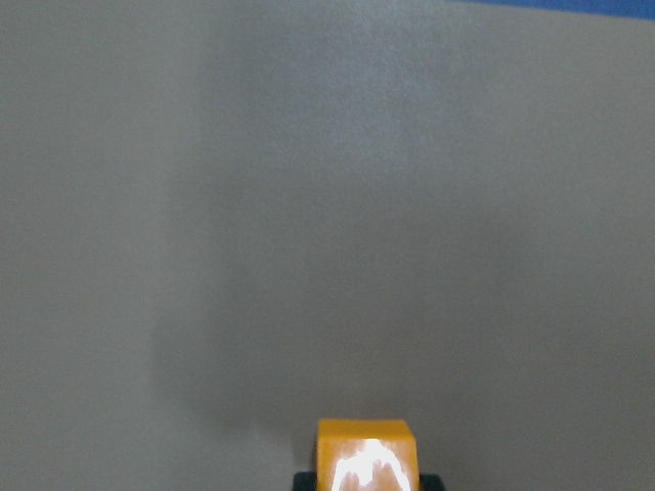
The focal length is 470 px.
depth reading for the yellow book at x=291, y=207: Can't see any yellow book
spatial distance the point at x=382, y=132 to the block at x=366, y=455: 0.11 m
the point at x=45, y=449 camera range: 0.18 m
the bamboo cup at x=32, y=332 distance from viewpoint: Bamboo cup not visible
